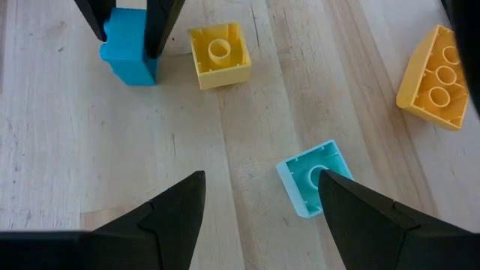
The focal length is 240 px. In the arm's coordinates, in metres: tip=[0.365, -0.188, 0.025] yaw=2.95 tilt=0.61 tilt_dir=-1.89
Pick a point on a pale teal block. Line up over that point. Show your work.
Pale teal block: pixel (311, 178)
Going straight down, the gripper lands at: (253, 185)
Gap right in the image ≈ 0.028 m
Gap up in the image ≈ 0.002 m
Image right, in the arm's axes = (cos(yaw), sin(yaw)) = (cos(2.95), sin(2.95)) = (-0.982, 0.190)
Image up, in the arm's axes = (-sin(yaw), cos(yaw)) = (-0.190, -0.982)
Move = gap right · image right + gap up · image up = 0.028 · (-0.982, 0.190) + 0.002 · (-0.190, -0.982) = (-0.028, 0.003) m
Target = tip + move = (0.365, -0.188) + (-0.028, 0.003) = (0.337, -0.185) m
Distance to move = √((-0.028)² + 0.003²) = 0.028 m
Lined up before the move (within 0.02 m)? 0.028 ≥ 0.02, so no
